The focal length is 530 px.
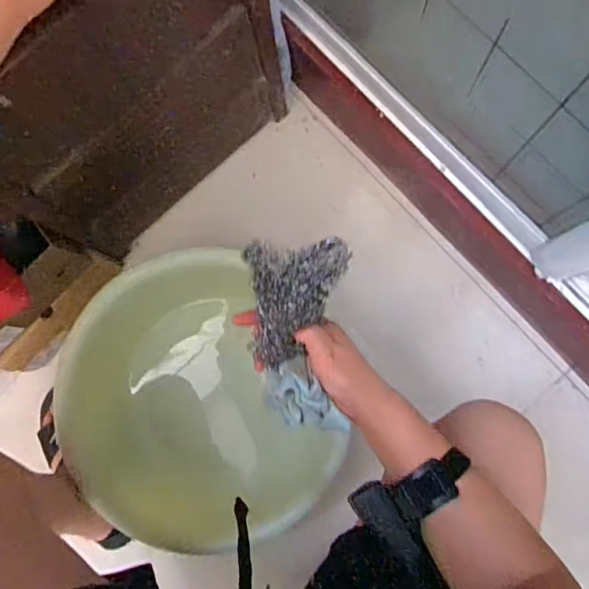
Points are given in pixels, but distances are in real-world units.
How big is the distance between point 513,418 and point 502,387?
0.248 metres

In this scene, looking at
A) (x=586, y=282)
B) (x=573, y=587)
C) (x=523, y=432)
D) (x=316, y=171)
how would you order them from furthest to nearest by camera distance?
(x=316, y=171) > (x=586, y=282) > (x=523, y=432) > (x=573, y=587)

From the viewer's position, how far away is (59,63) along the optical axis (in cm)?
46.8

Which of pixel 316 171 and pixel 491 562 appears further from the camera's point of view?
pixel 316 171

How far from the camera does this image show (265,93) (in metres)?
0.752

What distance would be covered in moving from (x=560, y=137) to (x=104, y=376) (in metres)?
0.639

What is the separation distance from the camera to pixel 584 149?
453mm

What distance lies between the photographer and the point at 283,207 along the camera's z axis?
88.0 centimetres

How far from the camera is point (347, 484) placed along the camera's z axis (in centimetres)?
65.8

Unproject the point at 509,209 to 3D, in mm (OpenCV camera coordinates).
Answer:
(257, -101, 635)

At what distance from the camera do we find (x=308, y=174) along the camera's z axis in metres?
0.857

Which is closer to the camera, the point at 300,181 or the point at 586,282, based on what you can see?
the point at 586,282

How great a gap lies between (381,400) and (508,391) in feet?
1.332

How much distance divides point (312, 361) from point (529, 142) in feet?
0.984

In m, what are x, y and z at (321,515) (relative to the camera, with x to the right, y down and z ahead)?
(0.034, 0.280, 0.672)

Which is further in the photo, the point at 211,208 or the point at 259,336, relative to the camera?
the point at 211,208

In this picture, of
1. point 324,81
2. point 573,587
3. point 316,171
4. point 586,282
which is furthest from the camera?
point 316,171

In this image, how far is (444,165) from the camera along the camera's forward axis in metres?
0.683

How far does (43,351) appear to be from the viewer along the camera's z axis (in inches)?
30.60

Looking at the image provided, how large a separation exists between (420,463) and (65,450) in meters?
0.474

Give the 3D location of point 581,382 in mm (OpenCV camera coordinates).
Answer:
(418, 128, 773)

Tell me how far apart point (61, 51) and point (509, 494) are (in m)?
0.597

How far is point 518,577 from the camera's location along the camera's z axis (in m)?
0.418
